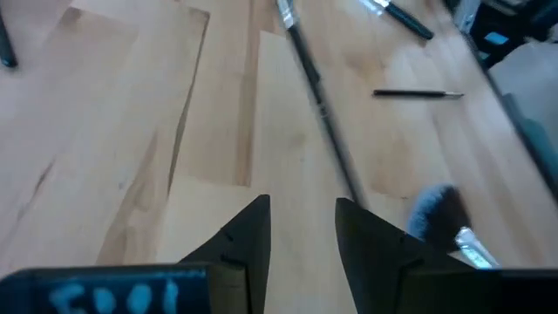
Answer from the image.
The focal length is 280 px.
When adding a border on one side to centre the brush at pixel (438, 223), which side is left without a border, right or left?
left
Would a small leftward step of the gripper, as seen by the wrist camera, shrink its side-to-side gap to the brush at pixel (438, 223)?
no
